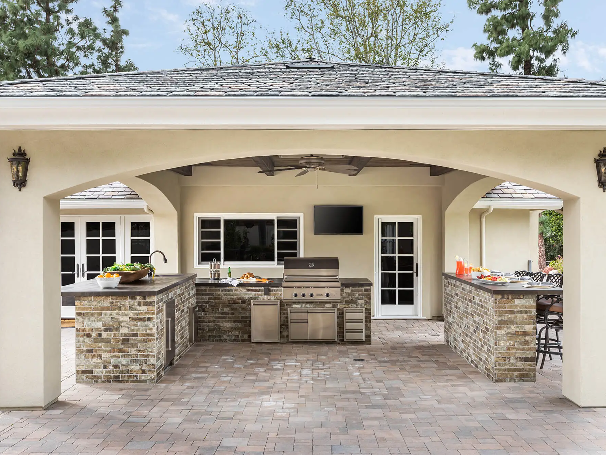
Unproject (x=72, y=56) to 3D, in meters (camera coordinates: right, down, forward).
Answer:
(-8.51, -6.31, 18.13)

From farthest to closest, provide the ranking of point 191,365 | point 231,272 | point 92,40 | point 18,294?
1. point 92,40
2. point 231,272
3. point 191,365
4. point 18,294

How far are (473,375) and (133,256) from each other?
6.94 metres

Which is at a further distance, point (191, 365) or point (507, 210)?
point (507, 210)

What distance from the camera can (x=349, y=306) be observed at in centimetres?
777

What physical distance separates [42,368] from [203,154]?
105 inches

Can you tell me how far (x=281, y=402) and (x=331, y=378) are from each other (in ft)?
3.32

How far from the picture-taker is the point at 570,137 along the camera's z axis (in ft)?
15.8

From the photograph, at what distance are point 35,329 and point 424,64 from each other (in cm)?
1578

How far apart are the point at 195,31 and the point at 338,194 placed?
456 inches

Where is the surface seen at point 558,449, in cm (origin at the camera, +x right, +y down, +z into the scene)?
(202, 176, 380)

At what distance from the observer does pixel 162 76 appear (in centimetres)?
597

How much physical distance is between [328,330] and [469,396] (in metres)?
2.89

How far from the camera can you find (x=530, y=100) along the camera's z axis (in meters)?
4.30

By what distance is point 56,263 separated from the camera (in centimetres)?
520

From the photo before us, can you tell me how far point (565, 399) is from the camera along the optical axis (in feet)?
16.5

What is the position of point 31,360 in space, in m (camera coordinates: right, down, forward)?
(-2.70, 1.32, 4.90)

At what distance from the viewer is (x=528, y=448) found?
3.84 meters

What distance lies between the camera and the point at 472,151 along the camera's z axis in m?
4.88

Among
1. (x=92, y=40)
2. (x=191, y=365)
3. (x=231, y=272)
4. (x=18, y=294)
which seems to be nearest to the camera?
(x=18, y=294)

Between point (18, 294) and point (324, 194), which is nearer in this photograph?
point (18, 294)

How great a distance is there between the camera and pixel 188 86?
488cm

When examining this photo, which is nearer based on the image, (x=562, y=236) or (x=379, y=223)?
(x=379, y=223)
